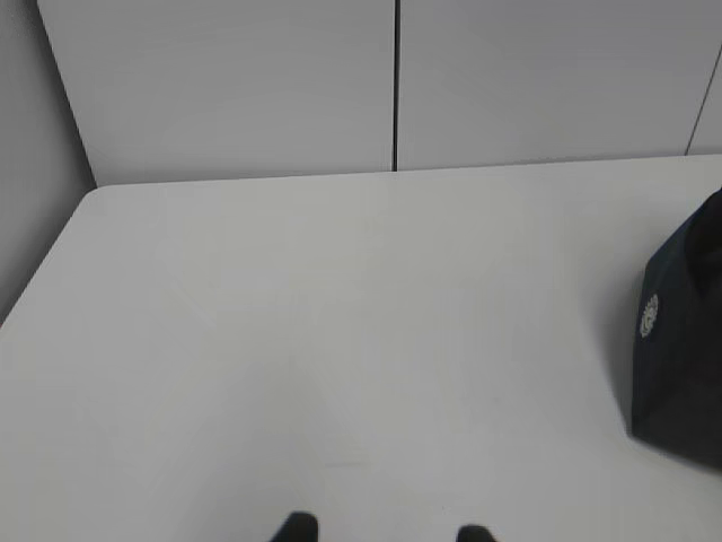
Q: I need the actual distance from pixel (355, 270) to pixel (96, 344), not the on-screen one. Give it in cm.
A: 23.9 centimeters
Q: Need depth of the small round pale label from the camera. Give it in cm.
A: 42.6 centimeters
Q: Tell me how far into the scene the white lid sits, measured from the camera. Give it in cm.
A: This photo doesn't show any white lid.
